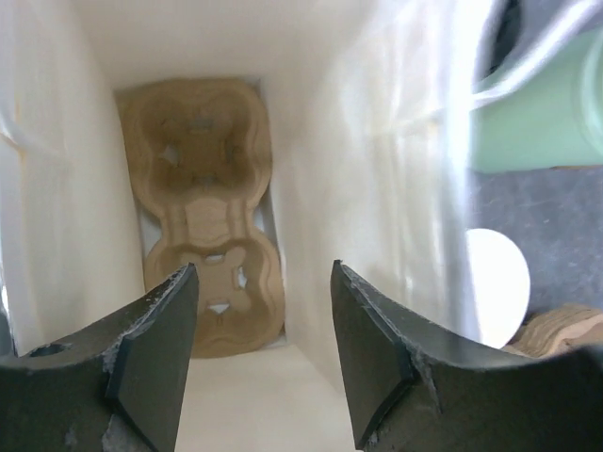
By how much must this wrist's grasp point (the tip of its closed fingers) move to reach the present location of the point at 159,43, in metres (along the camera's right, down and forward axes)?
(-0.074, -0.130, 0.096)

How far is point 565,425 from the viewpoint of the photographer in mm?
40

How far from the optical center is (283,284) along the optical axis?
13.17 inches

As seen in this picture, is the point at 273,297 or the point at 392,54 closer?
the point at 392,54

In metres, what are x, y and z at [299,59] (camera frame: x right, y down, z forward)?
(-0.002, -0.101, 0.248)

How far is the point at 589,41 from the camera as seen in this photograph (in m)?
0.312

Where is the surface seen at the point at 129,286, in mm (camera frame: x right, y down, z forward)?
(-120, 42, 274)

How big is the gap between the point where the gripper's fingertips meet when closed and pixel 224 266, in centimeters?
19.3

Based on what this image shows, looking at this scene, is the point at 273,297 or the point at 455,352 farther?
the point at 273,297

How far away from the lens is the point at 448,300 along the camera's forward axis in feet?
0.480

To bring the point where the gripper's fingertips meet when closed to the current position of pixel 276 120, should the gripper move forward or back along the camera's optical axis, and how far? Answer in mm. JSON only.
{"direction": "forward", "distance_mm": 152}

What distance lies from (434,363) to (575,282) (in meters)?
0.542

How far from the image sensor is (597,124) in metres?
0.305

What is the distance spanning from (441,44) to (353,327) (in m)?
0.097

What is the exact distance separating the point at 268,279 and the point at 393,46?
21.7cm

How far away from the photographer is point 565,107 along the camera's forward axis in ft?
1.048

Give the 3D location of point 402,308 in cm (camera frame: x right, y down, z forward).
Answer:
(2.5, 2.1, 10.4)

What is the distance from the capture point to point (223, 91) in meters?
0.304

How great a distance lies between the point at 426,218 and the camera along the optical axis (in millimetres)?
154

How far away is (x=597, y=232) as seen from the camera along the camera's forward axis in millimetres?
517

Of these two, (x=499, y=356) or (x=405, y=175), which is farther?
(x=405, y=175)

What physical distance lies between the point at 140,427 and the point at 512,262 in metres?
0.274

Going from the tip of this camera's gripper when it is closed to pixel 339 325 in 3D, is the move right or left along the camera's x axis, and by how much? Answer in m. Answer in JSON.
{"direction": "right", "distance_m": 0.026}

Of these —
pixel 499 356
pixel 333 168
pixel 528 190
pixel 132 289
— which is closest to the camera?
pixel 499 356

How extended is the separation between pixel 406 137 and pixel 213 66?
17.7 centimetres

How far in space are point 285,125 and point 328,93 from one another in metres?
0.071

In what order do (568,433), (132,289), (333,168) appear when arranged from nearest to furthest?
1. (568,433)
2. (333,168)
3. (132,289)
